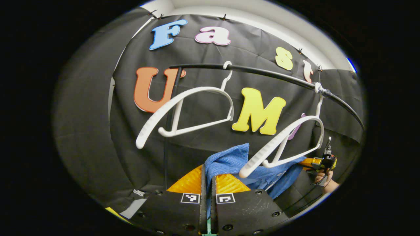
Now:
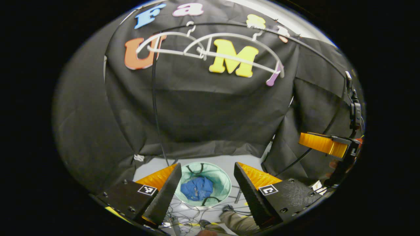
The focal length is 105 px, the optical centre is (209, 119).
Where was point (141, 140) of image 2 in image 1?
[143, 180]
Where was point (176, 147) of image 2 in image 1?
hidden
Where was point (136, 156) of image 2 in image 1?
[135, 191]
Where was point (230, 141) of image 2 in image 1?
hidden
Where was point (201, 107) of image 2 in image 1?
hidden
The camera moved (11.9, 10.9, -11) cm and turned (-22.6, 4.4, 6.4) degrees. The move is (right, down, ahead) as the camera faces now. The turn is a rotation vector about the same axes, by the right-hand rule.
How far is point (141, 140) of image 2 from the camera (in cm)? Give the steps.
Same point in image 1: (143, 180)
Lens distortion: too large to triangulate
Depth ~ 82.0 cm
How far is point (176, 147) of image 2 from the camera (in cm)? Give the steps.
Same point in image 1: hidden, so can't triangulate
Depth ~ 98.1 cm
